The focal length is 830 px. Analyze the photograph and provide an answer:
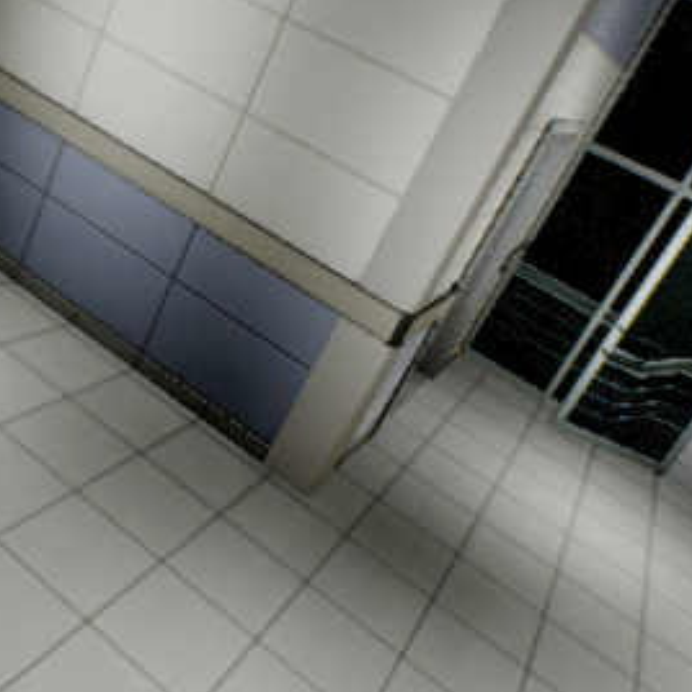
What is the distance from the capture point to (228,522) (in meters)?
3.93

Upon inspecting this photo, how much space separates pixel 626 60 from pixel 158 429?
437cm

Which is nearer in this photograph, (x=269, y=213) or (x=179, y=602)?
(x=179, y=602)

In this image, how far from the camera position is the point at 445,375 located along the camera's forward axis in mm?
6869

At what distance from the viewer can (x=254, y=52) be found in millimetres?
4005

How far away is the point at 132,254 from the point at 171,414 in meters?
0.92

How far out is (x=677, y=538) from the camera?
6.24 m

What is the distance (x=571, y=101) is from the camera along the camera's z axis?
16.3 ft

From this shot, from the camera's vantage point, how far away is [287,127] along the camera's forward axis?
159 inches

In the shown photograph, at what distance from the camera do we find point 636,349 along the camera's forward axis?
6705 mm

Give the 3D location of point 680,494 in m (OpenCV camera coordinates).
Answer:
(2.52, 1.11, 7.00)

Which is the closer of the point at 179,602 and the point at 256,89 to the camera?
the point at 179,602

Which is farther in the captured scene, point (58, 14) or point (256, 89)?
point (58, 14)

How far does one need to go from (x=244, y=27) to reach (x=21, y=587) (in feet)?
9.09

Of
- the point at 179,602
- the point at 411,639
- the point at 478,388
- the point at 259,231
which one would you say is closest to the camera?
the point at 179,602

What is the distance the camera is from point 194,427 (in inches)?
176

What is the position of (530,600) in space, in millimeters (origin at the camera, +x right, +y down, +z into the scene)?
(917, 1304, 4642)

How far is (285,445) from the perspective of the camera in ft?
14.5

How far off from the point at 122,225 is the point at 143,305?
0.47 meters

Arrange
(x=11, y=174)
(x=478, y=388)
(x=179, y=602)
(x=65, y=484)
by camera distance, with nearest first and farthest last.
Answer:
(x=179, y=602), (x=65, y=484), (x=11, y=174), (x=478, y=388)

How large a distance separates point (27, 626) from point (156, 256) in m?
2.18

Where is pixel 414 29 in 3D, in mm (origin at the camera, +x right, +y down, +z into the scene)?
(289, -1445, 3720)

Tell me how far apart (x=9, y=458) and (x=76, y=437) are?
0.40 meters
